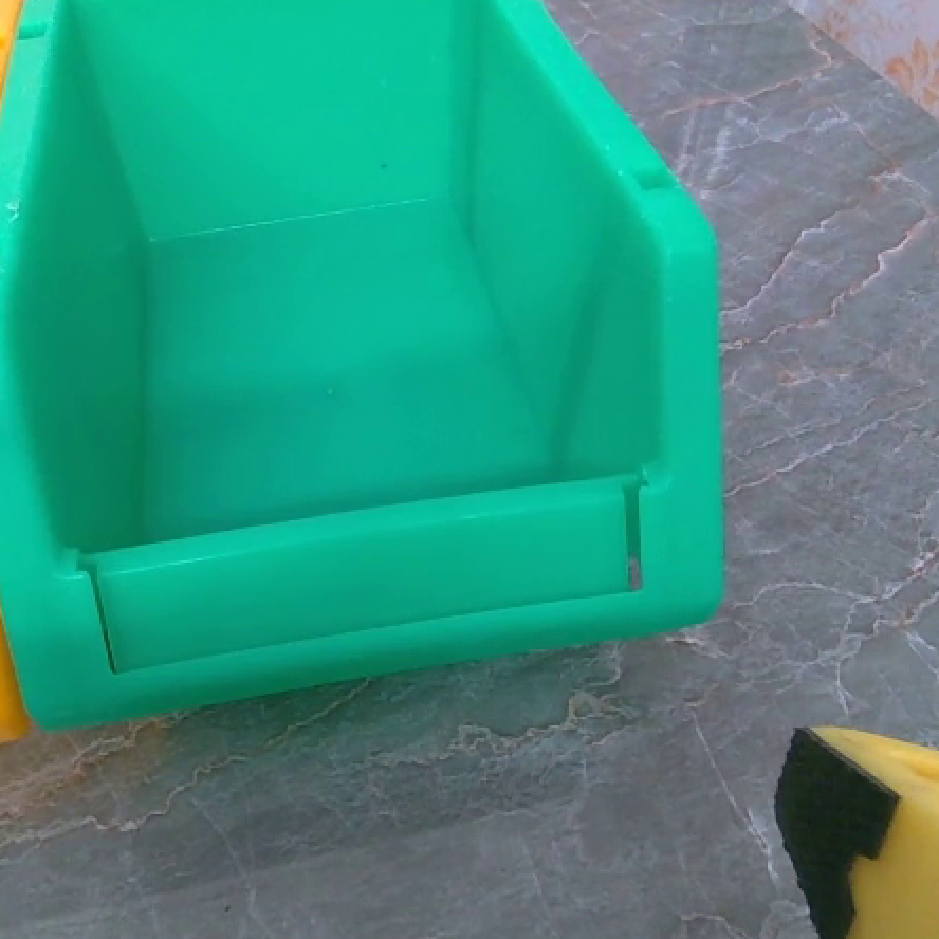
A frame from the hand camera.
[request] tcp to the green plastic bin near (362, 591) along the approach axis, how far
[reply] 0.046m or so.
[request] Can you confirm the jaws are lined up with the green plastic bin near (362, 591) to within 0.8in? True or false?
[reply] true
